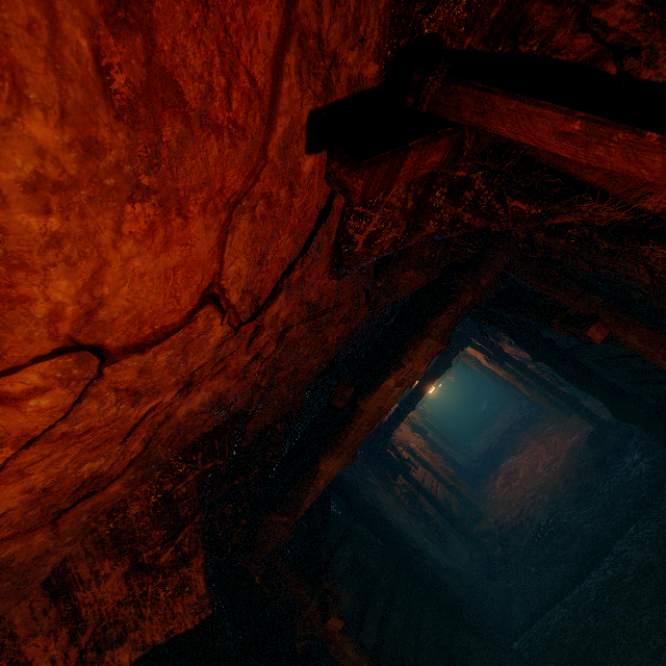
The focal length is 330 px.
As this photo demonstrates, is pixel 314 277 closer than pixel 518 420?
Yes

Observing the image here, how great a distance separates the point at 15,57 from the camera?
0.68 m

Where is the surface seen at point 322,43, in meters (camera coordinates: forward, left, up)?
(1.25, 0.04, 1.08)

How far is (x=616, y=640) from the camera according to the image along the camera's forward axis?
4066 millimetres

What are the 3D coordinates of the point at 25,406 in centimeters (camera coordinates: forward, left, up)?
(118, 109, -26)

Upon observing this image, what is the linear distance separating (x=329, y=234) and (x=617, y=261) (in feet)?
8.12

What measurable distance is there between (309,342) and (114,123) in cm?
227

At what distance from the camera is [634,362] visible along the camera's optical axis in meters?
3.93

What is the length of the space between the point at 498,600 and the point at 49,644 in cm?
719

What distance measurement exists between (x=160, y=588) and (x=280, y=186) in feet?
10.2

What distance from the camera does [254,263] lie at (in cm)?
169

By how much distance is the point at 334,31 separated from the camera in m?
1.26

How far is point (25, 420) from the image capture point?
1.21m

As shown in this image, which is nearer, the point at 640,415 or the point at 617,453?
the point at 640,415

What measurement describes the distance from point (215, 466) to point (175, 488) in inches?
13.3

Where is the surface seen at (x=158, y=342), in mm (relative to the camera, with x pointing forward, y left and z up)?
(1415, 741, -42)

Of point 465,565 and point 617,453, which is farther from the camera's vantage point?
point 465,565

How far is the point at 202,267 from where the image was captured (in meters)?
1.40

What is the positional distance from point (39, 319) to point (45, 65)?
0.69 m

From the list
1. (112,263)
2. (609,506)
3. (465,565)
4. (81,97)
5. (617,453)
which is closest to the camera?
(81,97)

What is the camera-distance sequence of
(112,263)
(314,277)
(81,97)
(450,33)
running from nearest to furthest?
(81,97) < (112,263) < (450,33) < (314,277)

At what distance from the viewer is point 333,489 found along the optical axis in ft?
20.4

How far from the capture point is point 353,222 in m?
2.16
